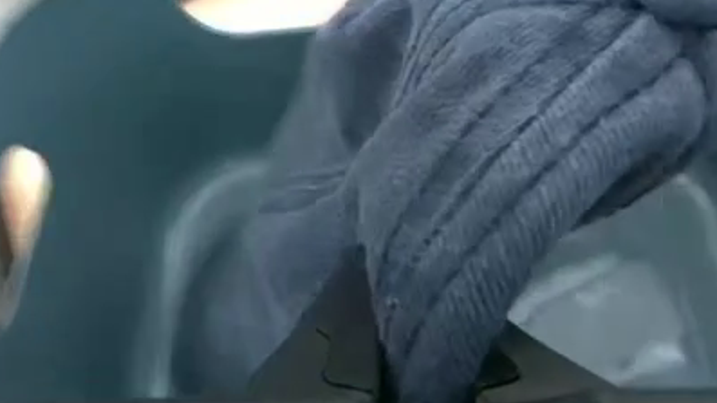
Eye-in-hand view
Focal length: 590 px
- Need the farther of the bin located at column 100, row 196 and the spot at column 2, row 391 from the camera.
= bin located at column 100, row 196
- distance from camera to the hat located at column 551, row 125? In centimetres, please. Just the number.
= 7.4
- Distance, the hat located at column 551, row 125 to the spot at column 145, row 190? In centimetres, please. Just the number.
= 20.0
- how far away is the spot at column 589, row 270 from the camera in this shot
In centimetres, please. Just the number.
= 23.8
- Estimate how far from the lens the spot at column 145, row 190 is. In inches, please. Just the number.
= 9.4
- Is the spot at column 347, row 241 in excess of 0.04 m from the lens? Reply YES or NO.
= YES
